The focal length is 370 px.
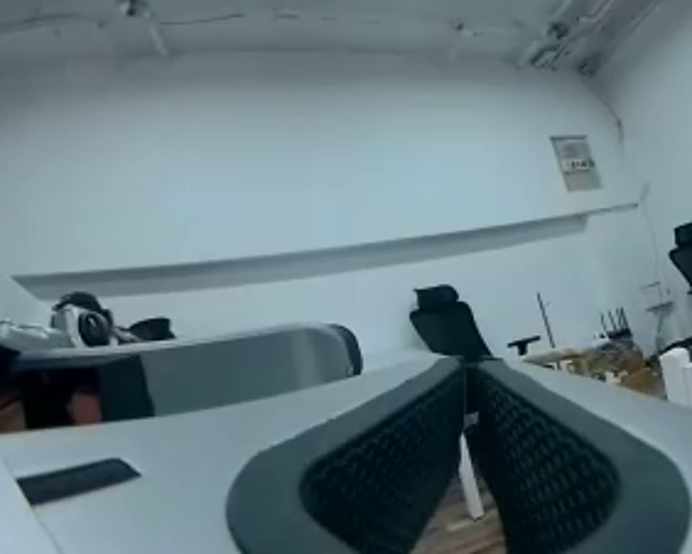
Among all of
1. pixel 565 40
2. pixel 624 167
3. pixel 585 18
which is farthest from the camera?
pixel 624 167

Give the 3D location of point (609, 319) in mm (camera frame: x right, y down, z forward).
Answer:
(2135, 483, 2630)

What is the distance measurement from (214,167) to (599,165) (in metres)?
3.212

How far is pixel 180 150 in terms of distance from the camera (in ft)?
8.172

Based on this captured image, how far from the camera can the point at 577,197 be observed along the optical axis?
8.755ft

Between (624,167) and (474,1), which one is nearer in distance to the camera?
(474,1)

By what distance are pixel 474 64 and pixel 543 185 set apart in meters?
1.265

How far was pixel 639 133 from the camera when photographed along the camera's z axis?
250.6cm

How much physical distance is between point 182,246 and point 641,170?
3841 millimetres

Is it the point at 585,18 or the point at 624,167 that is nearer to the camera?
the point at 585,18

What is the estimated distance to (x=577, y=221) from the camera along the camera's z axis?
2719 millimetres

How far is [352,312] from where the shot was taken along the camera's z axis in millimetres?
2553

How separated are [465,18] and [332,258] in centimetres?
216.6

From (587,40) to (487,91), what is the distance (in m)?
1.207

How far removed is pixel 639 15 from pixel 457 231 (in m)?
2.663

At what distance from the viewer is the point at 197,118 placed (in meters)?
2.520

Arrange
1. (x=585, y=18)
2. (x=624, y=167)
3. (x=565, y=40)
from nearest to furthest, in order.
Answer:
(x=585, y=18), (x=565, y=40), (x=624, y=167)

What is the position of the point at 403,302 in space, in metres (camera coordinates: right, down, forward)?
(0.386, 0.182, 2.587)

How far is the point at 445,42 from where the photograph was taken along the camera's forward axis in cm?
260.0

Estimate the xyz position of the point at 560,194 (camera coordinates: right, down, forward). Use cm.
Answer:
(175.7, -62.6, 265.4)

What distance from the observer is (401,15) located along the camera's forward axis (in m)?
2.253

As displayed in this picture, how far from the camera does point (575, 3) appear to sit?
2.123 meters
